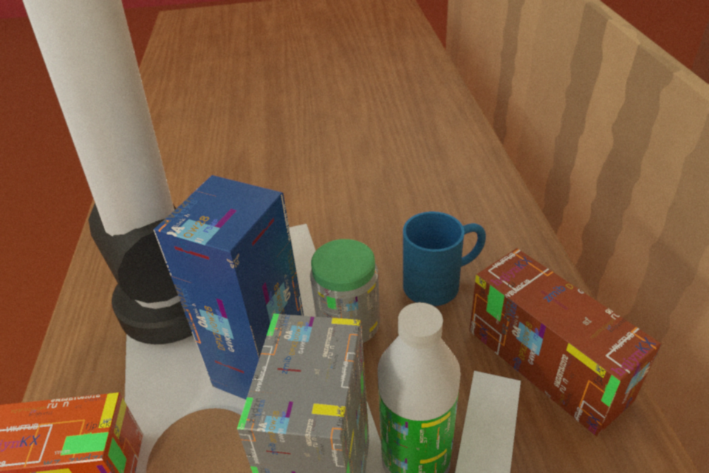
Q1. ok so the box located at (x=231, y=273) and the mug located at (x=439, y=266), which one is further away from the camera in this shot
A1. the mug

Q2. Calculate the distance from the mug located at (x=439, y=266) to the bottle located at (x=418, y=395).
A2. about 22.4 cm

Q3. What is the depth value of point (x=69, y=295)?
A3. about 69.5 cm

